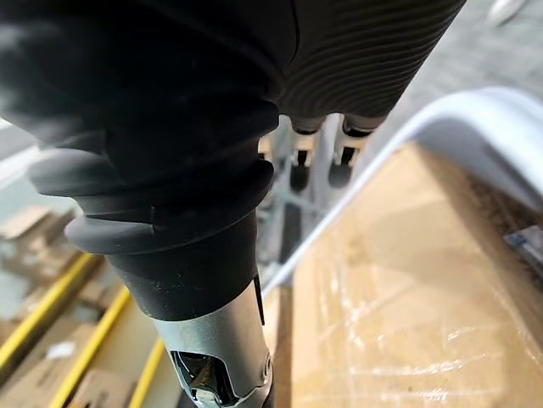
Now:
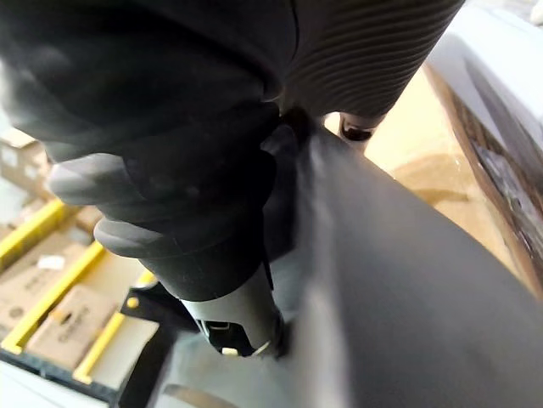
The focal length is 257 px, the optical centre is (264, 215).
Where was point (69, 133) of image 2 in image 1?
on the gripper
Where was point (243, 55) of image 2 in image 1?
on the gripper
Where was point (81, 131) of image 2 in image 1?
on the gripper
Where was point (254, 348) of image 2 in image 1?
on the gripper
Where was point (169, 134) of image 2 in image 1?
on the gripper
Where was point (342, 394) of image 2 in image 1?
out of view
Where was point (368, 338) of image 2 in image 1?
out of view
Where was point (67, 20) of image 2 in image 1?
on the gripper
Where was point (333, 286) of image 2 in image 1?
out of view
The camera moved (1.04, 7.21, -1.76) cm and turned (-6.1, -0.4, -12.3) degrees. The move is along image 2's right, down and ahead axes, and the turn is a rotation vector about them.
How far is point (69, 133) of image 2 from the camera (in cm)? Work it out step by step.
In image 1: it moves with the camera, so can't triangulate
Depth by eye ≈ 4.5 cm
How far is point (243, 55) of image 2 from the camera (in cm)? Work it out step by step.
In image 1: it moves with the camera, so can't triangulate
Depth by eye ≈ 5.0 cm
